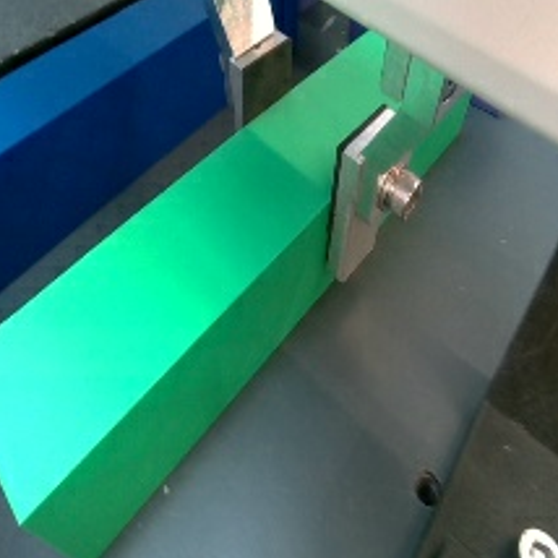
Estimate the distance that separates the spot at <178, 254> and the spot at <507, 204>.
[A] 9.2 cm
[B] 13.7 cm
B
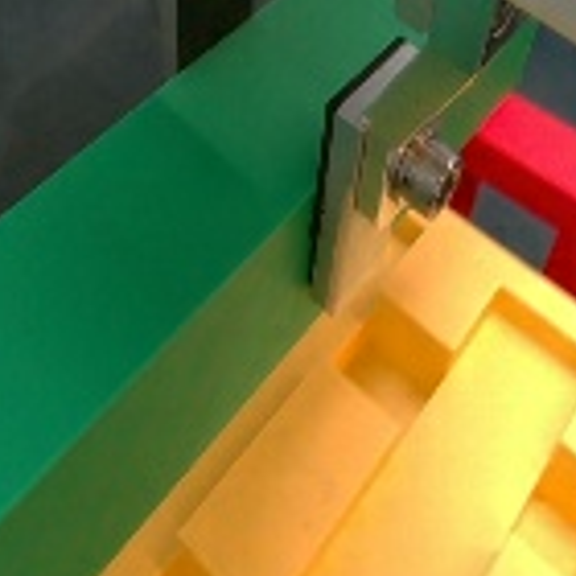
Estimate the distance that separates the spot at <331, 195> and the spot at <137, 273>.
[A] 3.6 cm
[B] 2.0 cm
A
